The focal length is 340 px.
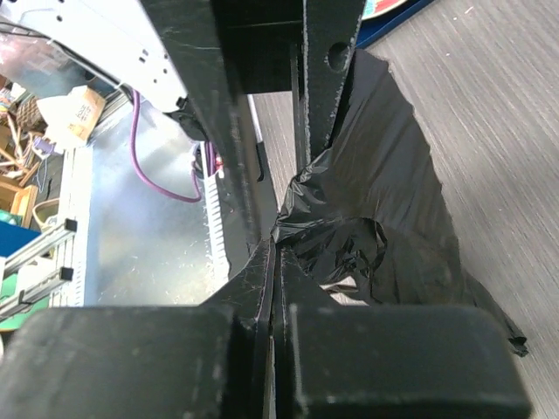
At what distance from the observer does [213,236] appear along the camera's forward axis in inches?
21.46

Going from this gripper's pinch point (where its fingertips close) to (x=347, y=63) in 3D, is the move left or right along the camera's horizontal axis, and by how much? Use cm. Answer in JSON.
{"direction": "right", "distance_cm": 2.5}

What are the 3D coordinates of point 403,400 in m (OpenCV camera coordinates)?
(0.010, 0.016, 0.029)

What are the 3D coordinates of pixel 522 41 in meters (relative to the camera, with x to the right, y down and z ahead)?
(0.282, -0.195, 0.394)

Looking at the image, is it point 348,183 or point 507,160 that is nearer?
point 348,183

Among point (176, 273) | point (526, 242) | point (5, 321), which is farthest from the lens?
point (5, 321)

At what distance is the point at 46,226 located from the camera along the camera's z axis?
0.79 m

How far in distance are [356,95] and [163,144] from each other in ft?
2.08

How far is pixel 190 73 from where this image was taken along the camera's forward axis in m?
0.11

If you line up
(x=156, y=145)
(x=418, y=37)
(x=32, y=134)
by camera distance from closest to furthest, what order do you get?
(x=418, y=37) → (x=156, y=145) → (x=32, y=134)

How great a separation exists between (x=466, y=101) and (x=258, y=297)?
16.62 inches

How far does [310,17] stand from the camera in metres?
0.10

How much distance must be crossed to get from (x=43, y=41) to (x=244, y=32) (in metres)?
0.88

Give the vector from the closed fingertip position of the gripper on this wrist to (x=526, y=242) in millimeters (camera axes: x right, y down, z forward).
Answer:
(244, 15, 184)

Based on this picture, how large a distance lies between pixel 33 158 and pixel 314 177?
3.66 meters

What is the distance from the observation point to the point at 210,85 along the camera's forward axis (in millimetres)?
117

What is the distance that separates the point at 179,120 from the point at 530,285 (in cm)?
45.2

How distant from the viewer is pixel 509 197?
0.35 m

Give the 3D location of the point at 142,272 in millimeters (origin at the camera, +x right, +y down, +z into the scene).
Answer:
(-245, 113, 606)

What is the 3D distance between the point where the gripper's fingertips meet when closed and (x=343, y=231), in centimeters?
3.4

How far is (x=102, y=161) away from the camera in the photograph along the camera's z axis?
2.633ft

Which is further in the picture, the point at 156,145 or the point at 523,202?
the point at 156,145

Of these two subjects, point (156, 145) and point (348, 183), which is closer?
point (348, 183)

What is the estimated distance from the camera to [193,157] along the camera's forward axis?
2.076ft

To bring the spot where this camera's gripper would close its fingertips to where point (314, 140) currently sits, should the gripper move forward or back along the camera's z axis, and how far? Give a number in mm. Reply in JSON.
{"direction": "back", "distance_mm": 21}

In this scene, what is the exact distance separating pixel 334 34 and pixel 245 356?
98 millimetres

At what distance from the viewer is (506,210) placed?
1.150 ft
